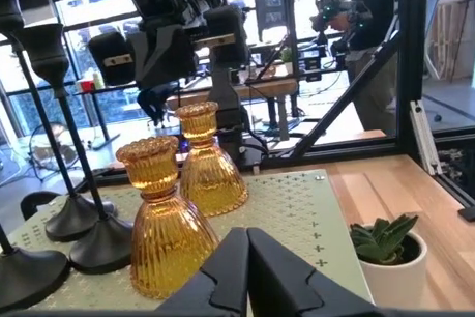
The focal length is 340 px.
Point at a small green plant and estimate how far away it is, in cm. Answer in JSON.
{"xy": [377, 240], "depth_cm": 32.5}
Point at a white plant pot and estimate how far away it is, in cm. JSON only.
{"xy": [397, 281], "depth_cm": 30.9}
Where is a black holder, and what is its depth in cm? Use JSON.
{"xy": [13, 287], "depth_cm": 23.9}
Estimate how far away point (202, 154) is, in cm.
31.9
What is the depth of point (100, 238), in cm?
27.4
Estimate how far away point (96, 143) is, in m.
5.016
